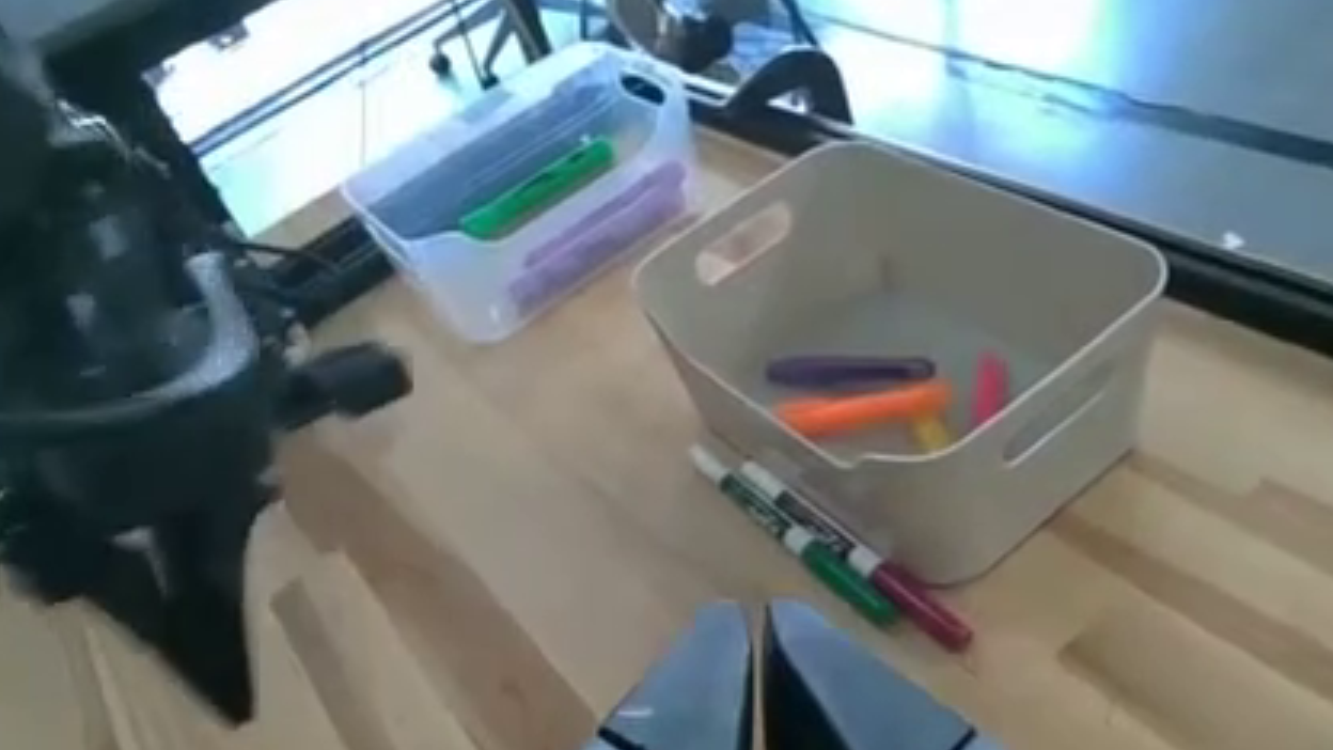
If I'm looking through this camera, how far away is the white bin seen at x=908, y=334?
508 mm
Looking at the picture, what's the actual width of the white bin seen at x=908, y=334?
220 mm
